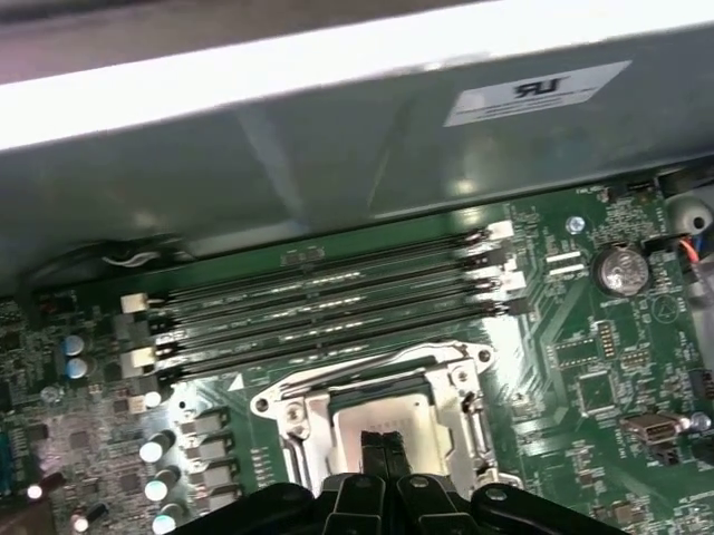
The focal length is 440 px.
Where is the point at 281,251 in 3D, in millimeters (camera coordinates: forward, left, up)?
(184, 31, 9)

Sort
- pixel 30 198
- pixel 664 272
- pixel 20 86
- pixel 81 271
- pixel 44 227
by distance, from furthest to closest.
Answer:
pixel 664 272 → pixel 81 271 → pixel 44 227 → pixel 30 198 → pixel 20 86

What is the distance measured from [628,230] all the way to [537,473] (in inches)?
4.44

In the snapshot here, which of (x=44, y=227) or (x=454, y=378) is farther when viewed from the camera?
(x=454, y=378)

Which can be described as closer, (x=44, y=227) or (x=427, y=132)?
(x=427, y=132)

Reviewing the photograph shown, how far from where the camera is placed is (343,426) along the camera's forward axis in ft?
0.572

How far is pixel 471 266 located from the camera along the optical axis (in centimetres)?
18.4

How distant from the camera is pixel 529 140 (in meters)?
0.112

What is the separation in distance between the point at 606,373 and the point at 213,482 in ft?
0.554

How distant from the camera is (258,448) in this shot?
0.179m

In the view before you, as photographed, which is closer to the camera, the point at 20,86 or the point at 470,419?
the point at 20,86

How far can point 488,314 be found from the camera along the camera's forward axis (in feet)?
0.608

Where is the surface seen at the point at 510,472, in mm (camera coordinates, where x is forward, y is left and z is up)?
(184, -64, -84)

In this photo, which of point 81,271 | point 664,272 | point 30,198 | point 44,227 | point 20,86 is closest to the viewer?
point 20,86

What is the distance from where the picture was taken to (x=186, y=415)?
0.584 ft

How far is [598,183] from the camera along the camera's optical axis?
193 millimetres

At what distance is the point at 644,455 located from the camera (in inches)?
7.39

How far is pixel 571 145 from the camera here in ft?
0.413

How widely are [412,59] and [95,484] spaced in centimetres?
20.4

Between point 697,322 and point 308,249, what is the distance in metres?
0.185

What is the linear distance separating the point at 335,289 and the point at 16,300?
13.1cm

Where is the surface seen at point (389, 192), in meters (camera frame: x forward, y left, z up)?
(0.141, -0.010, 0.026)

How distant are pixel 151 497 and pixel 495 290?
0.158m
